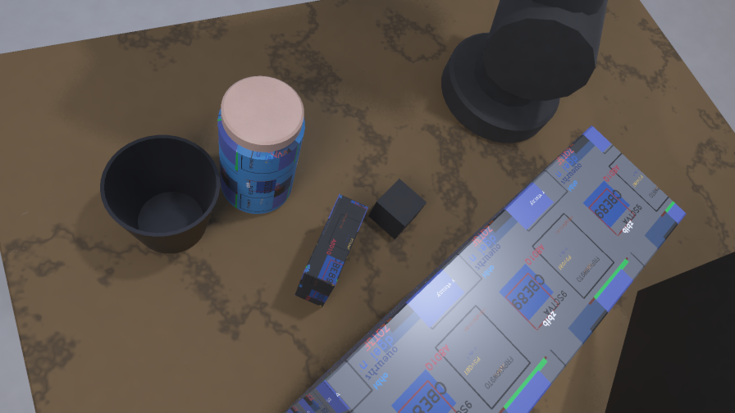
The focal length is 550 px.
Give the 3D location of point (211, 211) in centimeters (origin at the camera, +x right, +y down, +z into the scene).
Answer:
(-12.6, 0.4, 44.2)

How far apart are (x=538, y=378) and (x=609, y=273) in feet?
0.196

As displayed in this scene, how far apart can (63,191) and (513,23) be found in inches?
17.19

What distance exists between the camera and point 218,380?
1.525 ft

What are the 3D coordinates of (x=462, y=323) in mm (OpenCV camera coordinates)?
(37, 45, 212)

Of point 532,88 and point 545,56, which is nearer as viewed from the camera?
point 545,56

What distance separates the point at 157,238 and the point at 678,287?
0.419 meters

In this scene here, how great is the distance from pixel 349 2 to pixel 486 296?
0.540 metres

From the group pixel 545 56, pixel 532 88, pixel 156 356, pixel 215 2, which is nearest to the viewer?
pixel 156 356

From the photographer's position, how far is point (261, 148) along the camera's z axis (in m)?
0.420

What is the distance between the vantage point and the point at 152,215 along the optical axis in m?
0.506

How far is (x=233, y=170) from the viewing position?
1.506ft

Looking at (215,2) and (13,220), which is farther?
(215,2)

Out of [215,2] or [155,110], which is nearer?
[155,110]

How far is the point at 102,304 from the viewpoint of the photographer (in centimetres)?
46.9

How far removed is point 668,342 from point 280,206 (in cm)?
35.1

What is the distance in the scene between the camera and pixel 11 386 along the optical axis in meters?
1.170

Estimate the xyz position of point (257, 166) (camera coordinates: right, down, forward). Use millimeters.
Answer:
(-88, -32, 440)

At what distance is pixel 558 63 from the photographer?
51.7 cm

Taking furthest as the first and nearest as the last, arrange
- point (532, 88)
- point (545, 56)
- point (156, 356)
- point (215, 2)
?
1. point (215, 2)
2. point (532, 88)
3. point (545, 56)
4. point (156, 356)

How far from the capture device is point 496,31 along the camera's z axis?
50.9cm

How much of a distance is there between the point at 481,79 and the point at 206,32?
0.309 metres

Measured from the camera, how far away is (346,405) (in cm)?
19.0
